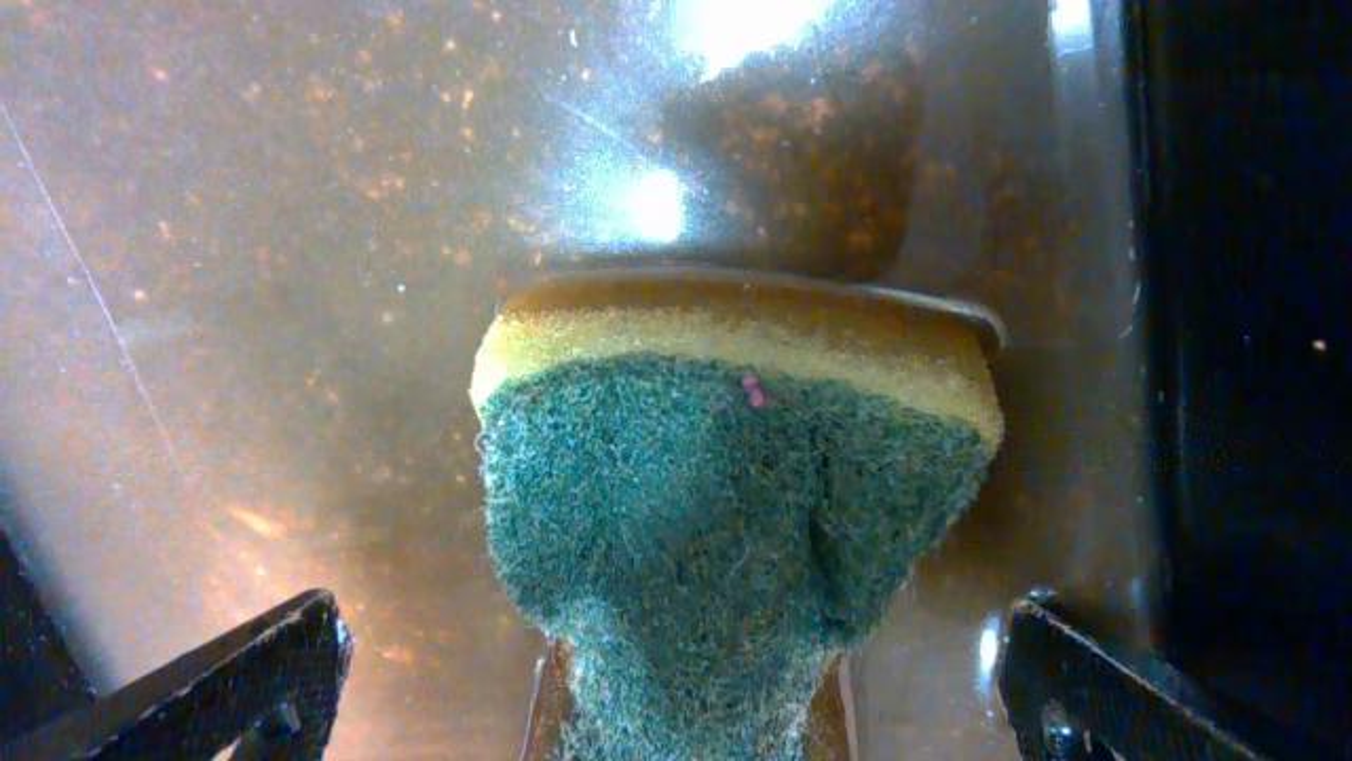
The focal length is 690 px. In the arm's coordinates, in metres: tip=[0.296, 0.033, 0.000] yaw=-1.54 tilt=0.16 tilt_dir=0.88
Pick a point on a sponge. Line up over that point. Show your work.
Sponge: pixel (738, 487)
Going straight down, the gripper lands at: (668, 629)
Gap right in the picture ≈ 0.009 m
Gap up in the picture ≈ 0.029 m
Picture right, in the arm's axes = (cos(yaw), sin(yaw)) = (cos(-1.54), sin(-1.54)) = (0.031, -1.000)
Picture up, in the arm's axes = (-sin(yaw), cos(yaw)) = (1.000, 0.031)
Move = gap right * picture right + gap up * picture up = 0.009 * (0.031, -1.000) + 0.029 * (1.000, 0.031) = (0.029, -0.008) m
Target = tip + move = (0.296, 0.033) + (0.029, -0.008) = (0.325, 0.025) m
Distance to move = sqrt(0.029^2 + (-0.008)^2) = 0.030 m
Lined up to begin with (within 0.02 m)? 0.030 >= 0.02, so no
